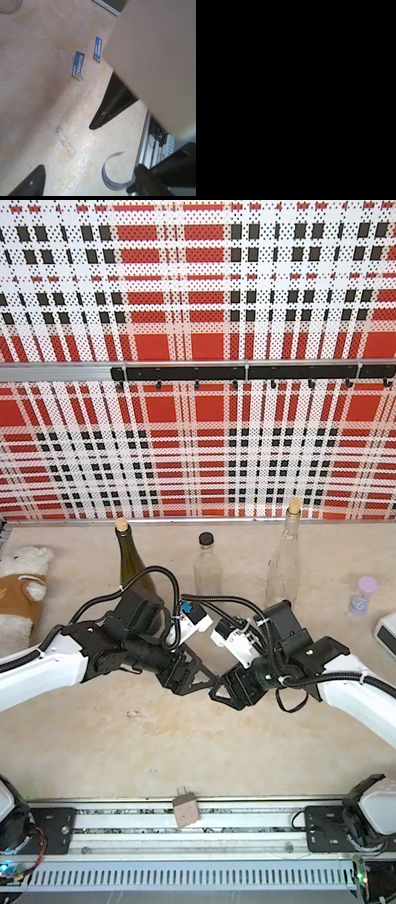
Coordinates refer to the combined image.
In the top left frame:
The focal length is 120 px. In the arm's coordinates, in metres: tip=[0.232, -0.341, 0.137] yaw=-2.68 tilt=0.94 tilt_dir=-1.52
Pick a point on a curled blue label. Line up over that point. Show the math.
Curled blue label: at (109, 183)
Where the gripper would land: (54, 161)
Offset right in the image ≈ 0.111 m
Offset up in the image ≈ -0.043 m
Image right, in the arm's axes = (cos(yaw), sin(yaw)) = (cos(-2.68), sin(-2.68)) = (-0.895, -0.445)
Image up, in the arm's axes = (-sin(yaw), cos(yaw)) = (0.445, -0.895)
Move = offset right × image right + offset up × image up = 0.111 × (-0.895, -0.445) + (-0.043) × (0.445, -0.895) = (-0.118, -0.011) m
Target = tip + move = (0.232, -0.341) + (-0.118, -0.011) = (0.114, -0.352) m
Length of the move = √((-0.118)² + (-0.011)²) = 0.119 m
Lined up before the move (within 0.02 m)? 0.119 ≥ 0.02, so no
